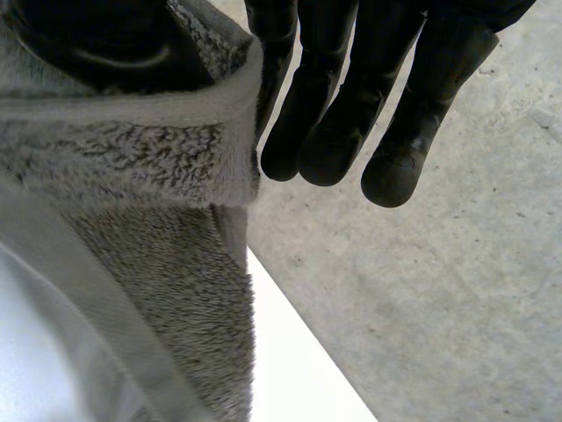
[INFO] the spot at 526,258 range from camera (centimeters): 57
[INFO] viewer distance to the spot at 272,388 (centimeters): 55
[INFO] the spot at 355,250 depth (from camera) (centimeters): 69
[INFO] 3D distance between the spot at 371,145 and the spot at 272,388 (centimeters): 47
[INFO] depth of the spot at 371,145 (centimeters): 68
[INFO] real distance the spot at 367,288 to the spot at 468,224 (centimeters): 22
